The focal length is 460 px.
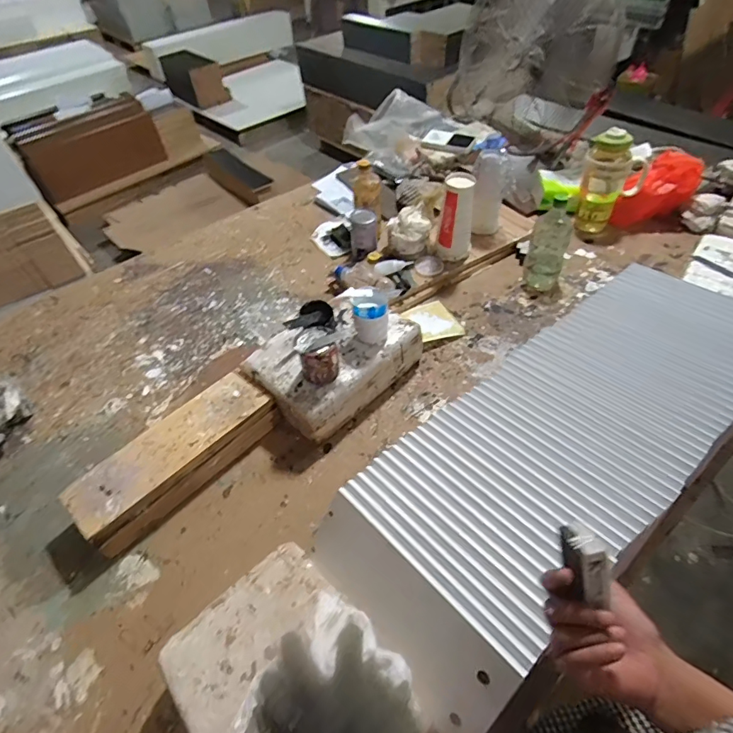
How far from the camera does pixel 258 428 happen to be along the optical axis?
77.3 cm

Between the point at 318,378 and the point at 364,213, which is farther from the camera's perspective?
the point at 364,213

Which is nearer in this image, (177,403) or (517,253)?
(177,403)

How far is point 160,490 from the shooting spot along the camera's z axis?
680mm

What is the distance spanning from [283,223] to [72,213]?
1.883m

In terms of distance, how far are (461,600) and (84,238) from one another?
8.834 feet

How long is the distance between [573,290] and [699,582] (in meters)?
0.858

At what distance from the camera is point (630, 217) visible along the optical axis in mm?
1076

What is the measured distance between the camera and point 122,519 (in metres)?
0.657

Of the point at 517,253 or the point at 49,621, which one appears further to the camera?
the point at 517,253

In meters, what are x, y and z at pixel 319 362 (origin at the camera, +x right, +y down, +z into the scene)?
(-0.073, -0.006, 0.718)

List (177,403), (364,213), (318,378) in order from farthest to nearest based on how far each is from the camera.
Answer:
1. (364,213)
2. (177,403)
3. (318,378)

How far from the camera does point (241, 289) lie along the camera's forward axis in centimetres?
103.6

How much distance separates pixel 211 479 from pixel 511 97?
3.994 ft

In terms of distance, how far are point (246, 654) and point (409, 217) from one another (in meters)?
0.843

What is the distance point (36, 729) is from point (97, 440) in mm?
406

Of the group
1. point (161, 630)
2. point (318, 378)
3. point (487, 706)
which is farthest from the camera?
point (318, 378)

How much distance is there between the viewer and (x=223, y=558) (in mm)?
665

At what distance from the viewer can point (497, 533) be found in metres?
0.558

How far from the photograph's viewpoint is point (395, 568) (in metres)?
0.550

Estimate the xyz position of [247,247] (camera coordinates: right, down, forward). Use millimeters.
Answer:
(-285, -284, 1107)

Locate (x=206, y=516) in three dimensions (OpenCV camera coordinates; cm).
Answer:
(-24.4, 22.8, 70.6)

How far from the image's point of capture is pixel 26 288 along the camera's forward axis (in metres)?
1.474
